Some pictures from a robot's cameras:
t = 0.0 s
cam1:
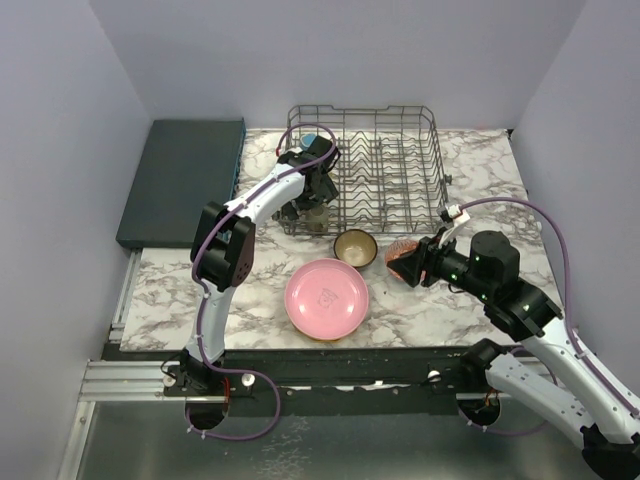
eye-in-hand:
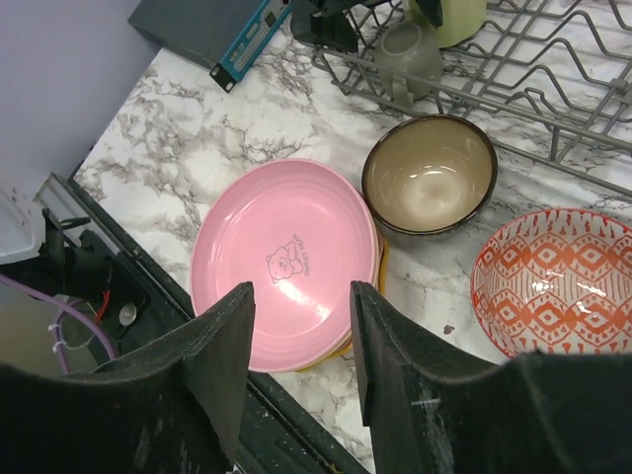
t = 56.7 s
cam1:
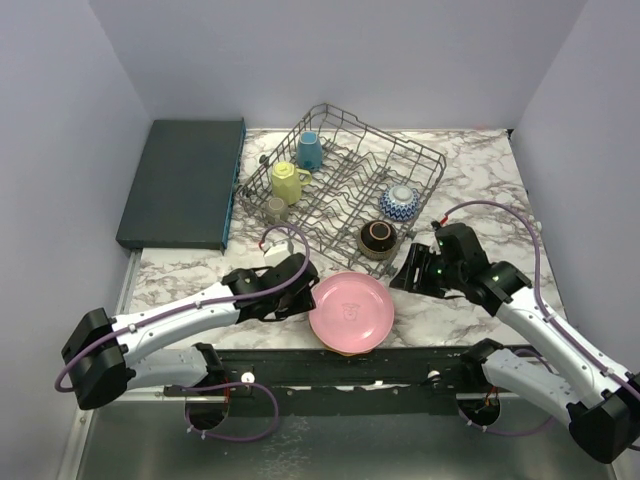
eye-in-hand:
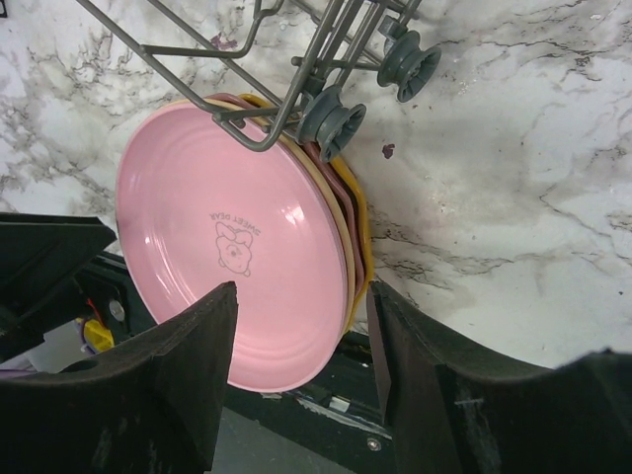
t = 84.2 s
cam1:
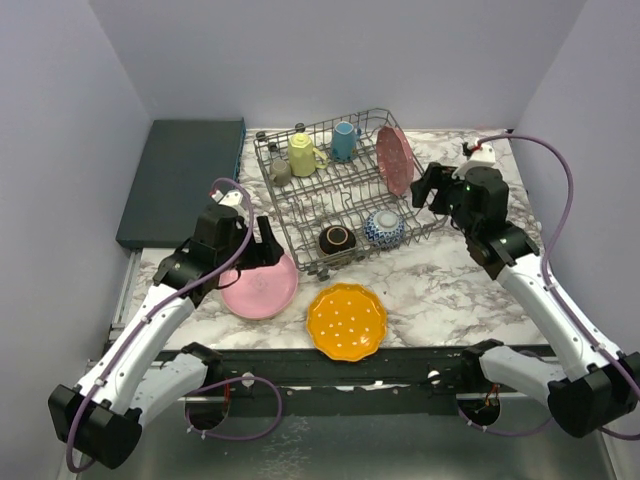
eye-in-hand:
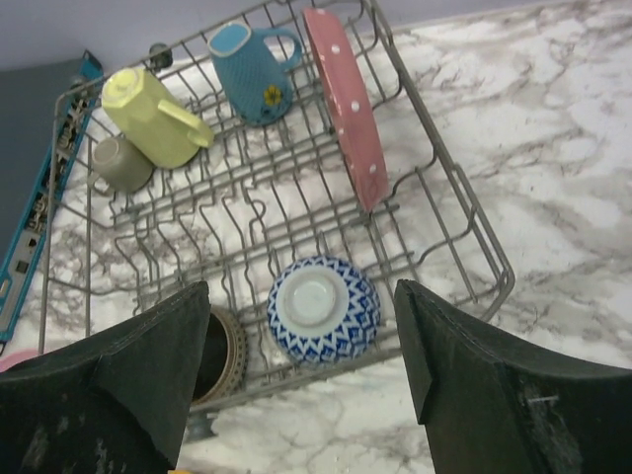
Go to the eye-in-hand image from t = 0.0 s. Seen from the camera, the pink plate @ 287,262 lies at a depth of thirty-eight centimetres.
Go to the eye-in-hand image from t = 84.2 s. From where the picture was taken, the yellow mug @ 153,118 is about forty-five centimetres away.
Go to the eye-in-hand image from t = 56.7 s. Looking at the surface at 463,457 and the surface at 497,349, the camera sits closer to the surface at 463,457.
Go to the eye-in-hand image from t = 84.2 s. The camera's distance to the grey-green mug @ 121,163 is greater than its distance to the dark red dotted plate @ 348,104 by twenty-one centimetres.
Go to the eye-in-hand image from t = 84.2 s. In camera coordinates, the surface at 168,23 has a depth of fifty-six centimetres.
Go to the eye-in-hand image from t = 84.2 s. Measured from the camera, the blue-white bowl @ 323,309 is thirty-four centimetres away.
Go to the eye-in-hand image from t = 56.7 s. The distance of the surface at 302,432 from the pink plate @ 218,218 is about twenty-three centimetres.
